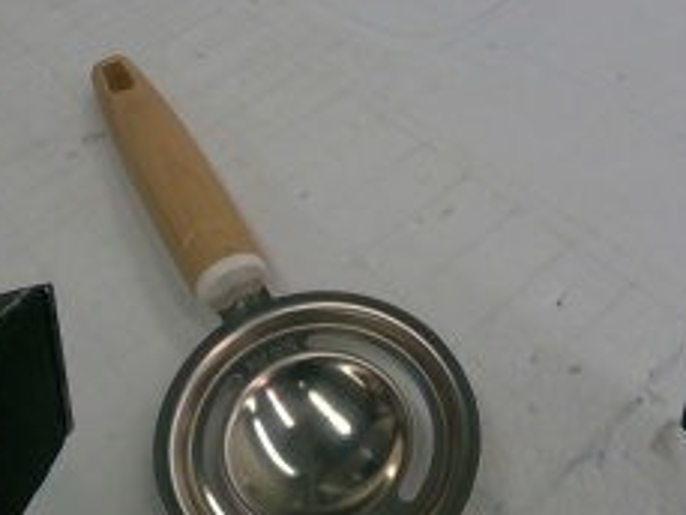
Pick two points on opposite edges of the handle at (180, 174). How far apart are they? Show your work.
Physical span ≈ 2.2 cm
Endpoints: (140, 199), (205, 160)
Span in pixels = √((205 - 140)² + (199 - 160)²) = 76 px
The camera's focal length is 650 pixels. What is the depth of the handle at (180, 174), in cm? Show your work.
Depth = focal length × physical span / span in pixels = 650 × 2.2 / 76 = 18.8 cm
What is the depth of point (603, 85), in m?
0.22
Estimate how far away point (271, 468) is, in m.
0.15
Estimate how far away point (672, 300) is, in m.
0.17
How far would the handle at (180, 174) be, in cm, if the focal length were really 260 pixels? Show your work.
Depth = focal length × physical span / span in pixels = 260 × 2.2 / 76 = 7.5 cm
